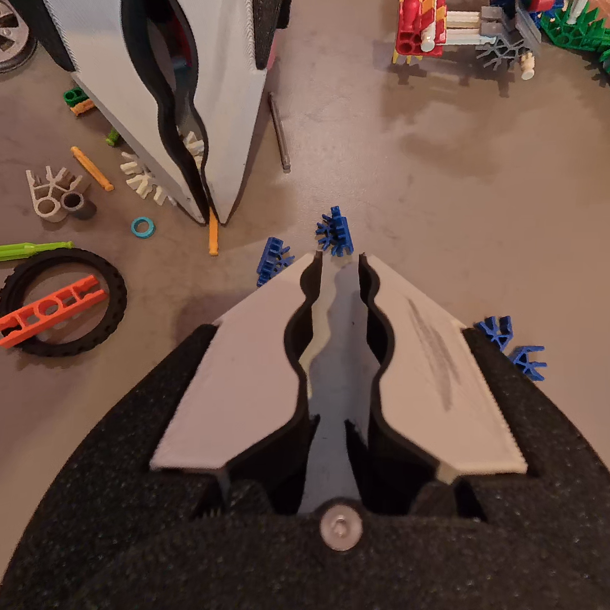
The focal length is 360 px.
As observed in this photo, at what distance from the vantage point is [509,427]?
6.7cm

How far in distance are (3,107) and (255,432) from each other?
204 millimetres

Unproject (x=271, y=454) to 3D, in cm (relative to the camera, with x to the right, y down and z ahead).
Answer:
(-0.6, 2.7, 6.9)

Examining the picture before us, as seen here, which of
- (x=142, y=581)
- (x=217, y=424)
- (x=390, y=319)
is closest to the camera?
(x=142, y=581)

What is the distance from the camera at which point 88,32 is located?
4.62 inches

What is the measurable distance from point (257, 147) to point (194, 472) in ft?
0.508

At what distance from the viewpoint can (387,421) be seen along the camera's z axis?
71mm

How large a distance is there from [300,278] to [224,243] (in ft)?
0.218

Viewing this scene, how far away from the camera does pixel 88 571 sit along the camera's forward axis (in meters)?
0.055

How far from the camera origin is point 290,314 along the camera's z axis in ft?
0.329

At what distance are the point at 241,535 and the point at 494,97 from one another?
0.228m

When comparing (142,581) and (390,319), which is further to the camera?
(390,319)

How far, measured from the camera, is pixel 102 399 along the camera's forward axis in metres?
0.156

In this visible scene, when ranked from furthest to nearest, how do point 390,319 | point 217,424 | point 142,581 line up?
point 390,319, point 217,424, point 142,581

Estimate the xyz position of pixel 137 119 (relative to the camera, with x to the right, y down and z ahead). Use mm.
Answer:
(-57, -65, 133)

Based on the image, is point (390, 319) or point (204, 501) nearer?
point (204, 501)

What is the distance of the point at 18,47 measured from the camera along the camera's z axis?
0.588 feet

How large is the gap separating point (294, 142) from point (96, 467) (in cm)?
15.9

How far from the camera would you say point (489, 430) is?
0.219ft

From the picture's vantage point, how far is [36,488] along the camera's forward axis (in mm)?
150

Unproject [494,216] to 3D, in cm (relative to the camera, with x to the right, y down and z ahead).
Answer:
(9.7, -4.5, 17.3)
